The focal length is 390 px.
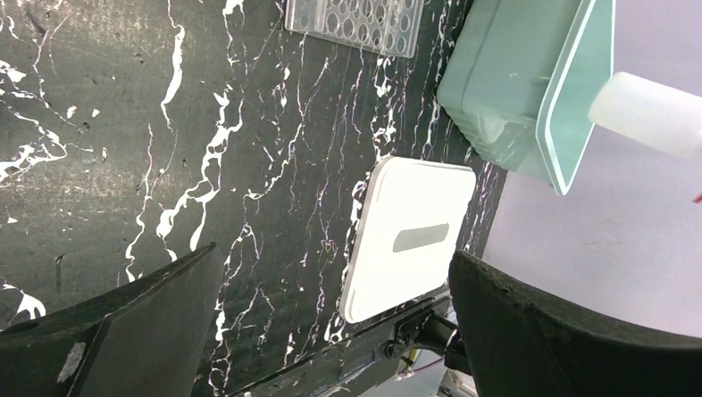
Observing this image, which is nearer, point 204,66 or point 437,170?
point 204,66

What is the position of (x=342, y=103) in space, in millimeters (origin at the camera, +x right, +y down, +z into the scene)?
(-8, -90, 369)

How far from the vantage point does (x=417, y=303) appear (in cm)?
67.3

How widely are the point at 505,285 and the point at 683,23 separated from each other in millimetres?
870

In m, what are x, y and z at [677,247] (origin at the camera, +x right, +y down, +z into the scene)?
(0.586, 0.089, 0.705)

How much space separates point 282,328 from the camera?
400mm

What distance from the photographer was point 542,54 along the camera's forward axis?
1.340 ft

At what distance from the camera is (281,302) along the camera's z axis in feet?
1.27

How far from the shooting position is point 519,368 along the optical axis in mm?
83

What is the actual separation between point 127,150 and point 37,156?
45 millimetres

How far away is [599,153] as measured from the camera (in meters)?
0.77

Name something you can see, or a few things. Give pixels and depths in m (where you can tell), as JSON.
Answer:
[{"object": "clear tube rack", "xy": [355, 18]}, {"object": "white lid", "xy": [408, 236], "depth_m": 0.527}]

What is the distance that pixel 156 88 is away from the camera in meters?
0.23

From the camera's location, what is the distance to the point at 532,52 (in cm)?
41.7

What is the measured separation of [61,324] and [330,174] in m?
0.33

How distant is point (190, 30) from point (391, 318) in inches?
19.64

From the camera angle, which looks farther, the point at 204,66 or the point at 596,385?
the point at 204,66

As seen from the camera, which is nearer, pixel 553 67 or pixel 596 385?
pixel 596 385
